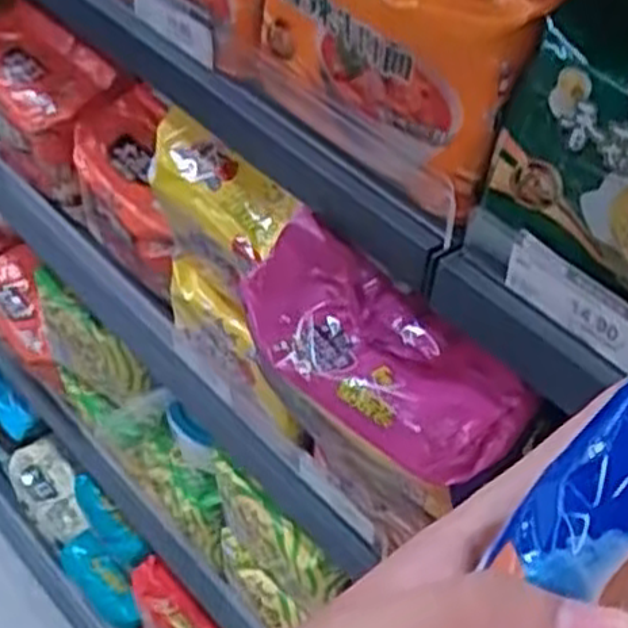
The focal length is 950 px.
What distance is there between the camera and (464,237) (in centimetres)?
56.0

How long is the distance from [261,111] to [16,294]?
900mm

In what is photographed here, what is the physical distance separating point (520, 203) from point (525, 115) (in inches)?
1.87

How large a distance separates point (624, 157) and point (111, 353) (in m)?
0.845

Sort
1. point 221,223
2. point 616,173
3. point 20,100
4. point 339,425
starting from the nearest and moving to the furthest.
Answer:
point 616,173 < point 339,425 < point 221,223 < point 20,100

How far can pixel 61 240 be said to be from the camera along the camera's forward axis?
1299 millimetres

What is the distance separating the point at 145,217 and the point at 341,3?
0.494 meters

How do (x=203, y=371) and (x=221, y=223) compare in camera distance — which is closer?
(x=221, y=223)

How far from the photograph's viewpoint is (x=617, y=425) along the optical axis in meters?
0.202

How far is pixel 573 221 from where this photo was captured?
50.0 cm

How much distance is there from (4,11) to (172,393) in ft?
1.622

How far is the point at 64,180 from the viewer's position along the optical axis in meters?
1.143

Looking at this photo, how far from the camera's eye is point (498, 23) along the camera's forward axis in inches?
19.83

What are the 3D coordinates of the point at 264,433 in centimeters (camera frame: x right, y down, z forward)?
(-4.9, 11.8, 93.7)

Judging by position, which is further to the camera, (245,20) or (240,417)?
(240,417)

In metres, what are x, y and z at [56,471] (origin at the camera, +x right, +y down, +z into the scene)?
(-0.470, 0.289, 1.755)

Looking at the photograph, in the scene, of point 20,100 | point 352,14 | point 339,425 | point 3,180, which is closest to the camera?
point 352,14

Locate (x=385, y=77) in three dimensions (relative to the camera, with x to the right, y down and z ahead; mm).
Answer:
(41, -136, 554)

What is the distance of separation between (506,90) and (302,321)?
0.208m

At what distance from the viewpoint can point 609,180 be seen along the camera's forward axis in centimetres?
47.3

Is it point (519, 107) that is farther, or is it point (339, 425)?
point (339, 425)

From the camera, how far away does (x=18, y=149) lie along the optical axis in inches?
45.41

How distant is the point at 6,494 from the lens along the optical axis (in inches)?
73.56
